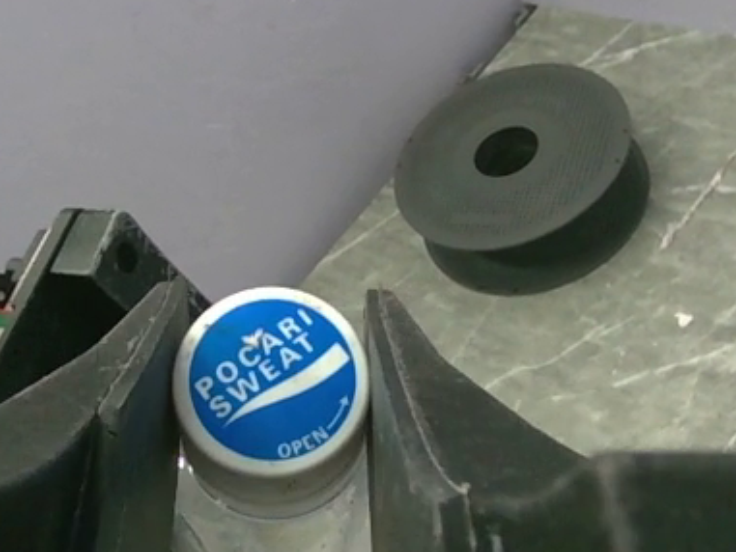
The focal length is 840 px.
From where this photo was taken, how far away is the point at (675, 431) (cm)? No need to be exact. 57 cm
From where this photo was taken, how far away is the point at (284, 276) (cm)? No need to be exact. 82 cm
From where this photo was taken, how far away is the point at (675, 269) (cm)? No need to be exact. 64 cm
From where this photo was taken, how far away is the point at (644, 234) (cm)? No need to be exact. 67 cm
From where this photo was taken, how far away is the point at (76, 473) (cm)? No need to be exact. 8 cm
